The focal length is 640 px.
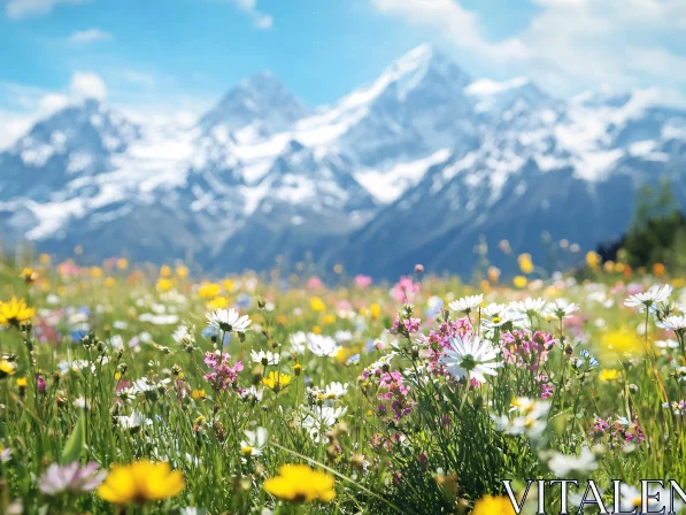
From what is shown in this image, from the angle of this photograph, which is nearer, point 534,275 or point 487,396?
point 487,396

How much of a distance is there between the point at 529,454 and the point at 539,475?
10cm

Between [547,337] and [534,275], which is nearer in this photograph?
[547,337]

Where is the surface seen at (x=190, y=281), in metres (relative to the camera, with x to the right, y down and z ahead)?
(-2.90, 0.45, 12.19)

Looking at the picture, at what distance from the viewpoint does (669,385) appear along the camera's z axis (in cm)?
352

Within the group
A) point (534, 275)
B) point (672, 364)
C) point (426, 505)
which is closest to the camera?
point (426, 505)

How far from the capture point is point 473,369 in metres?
2.01

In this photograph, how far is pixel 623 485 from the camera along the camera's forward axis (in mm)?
1866

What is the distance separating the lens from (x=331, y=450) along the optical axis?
2049 mm

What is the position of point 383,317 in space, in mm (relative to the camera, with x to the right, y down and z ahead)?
(411, 617, 6543)

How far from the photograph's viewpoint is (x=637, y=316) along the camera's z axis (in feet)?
22.4

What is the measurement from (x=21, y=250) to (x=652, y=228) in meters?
48.5

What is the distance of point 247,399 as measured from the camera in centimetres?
254

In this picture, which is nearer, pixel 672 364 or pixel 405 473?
pixel 405 473

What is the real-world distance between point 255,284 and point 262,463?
849 centimetres

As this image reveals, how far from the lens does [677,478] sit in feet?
6.53

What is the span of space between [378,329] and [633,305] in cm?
372

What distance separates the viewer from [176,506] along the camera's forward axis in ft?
6.45

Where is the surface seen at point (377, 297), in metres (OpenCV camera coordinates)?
(0.53, 0.62, 9.92)

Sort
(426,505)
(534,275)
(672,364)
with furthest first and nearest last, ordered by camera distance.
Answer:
(534,275)
(672,364)
(426,505)

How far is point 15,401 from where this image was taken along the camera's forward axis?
8.11 feet

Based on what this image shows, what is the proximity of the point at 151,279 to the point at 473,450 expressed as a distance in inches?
469

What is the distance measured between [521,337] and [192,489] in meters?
1.37
